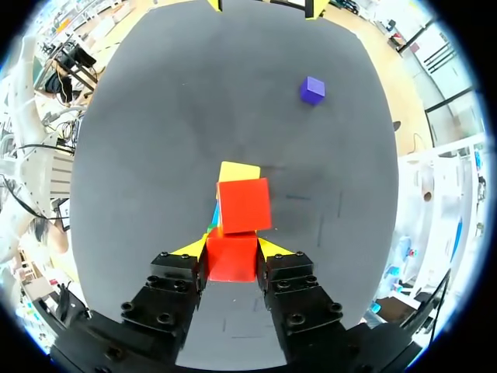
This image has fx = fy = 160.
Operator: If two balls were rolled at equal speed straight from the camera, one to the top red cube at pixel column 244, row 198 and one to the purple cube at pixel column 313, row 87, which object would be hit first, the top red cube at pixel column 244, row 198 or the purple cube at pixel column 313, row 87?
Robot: The top red cube.
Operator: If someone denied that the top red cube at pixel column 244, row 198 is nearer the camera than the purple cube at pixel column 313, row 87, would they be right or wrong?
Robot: Wrong.
